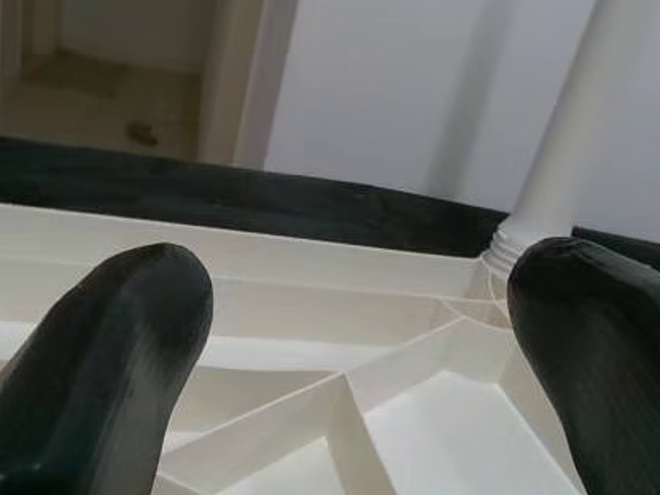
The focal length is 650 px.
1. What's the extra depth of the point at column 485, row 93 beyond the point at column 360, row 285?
approximately 19.9 cm
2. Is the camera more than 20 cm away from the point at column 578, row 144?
yes
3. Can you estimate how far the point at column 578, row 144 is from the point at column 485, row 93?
approximately 18.5 cm
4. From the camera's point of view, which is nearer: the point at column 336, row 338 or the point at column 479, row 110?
the point at column 336, row 338
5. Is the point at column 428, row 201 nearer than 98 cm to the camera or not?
yes
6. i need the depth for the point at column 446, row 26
approximately 49.1 cm
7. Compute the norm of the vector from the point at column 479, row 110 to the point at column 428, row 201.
approximately 9.4 cm
